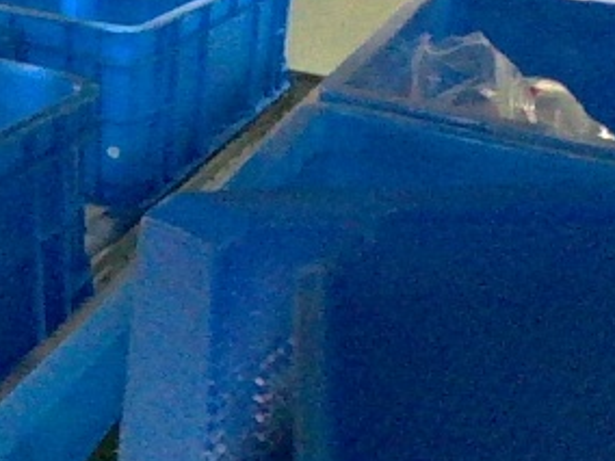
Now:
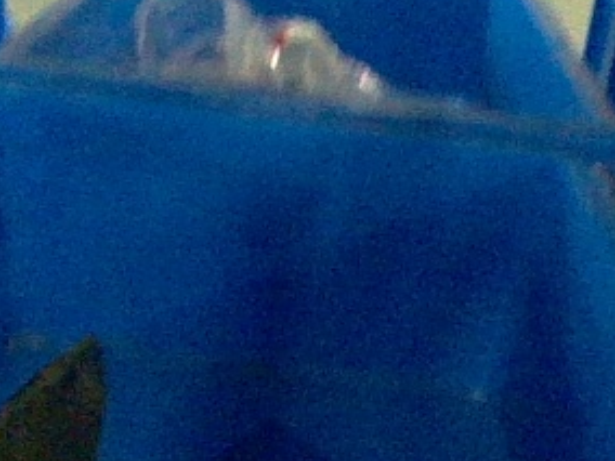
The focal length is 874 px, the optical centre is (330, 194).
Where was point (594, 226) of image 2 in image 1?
out of view
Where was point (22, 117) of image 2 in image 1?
[347, 133]
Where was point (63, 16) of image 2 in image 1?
[370, 56]
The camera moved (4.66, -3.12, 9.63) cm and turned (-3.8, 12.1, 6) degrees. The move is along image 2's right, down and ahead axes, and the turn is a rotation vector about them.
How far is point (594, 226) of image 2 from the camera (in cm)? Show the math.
Same point in image 1: out of view, so can't triangulate
Depth by eye ≈ 39.1 cm
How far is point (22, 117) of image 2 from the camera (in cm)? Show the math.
Same point in image 1: (347, 133)
Lens distortion: small
With the camera's turn undone = (347, 133) rotated by (3.8, -12.1, -6) degrees = (150, 81)
Disparity in x = 150 - 22 = 128 px
Pixels from centre = 150 - 330 = -180 px
Depth = (focal length · move right - pixels from centre · move ahead) / disparity = (874 · 4.66 - (-180) · 9.63) / 128 = (4072.84 - (-1733.4)) / 128 = 5806.24 / 128 = 45.4 cm
